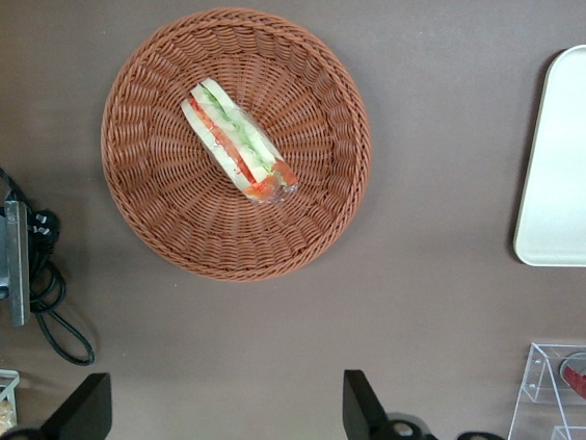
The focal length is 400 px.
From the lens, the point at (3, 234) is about 44.9 centimetres away.
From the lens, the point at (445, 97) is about 47.5 centimetres away.
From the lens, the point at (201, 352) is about 56.5 centimetres away.
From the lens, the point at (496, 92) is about 47.4 centimetres away.
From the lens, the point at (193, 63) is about 44.6 centimetres away.
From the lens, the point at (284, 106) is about 45.9 centimetres away.
